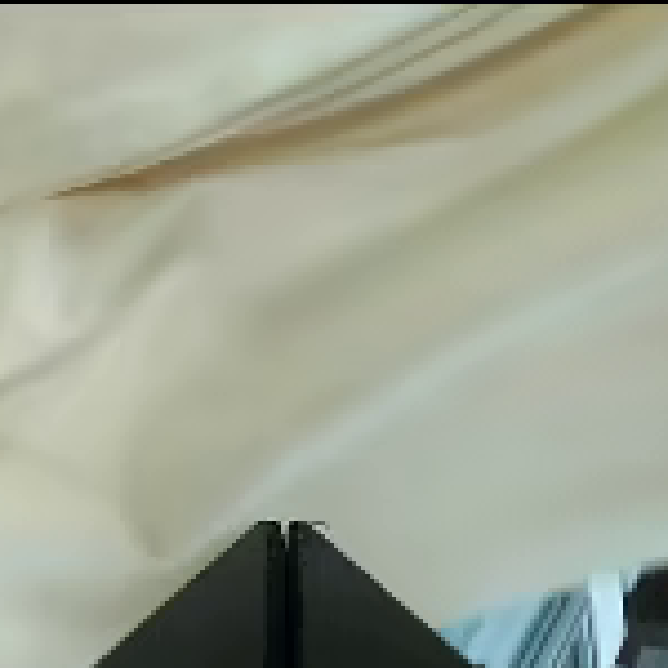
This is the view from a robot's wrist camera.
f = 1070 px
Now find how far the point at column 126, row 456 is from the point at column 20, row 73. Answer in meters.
0.112 m.

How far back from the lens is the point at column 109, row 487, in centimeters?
30.5 cm.

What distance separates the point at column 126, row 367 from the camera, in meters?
0.308 m.

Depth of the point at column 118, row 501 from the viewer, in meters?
0.308 m.

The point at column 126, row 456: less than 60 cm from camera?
Yes.

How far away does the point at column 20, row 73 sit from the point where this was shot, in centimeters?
26.1 cm.

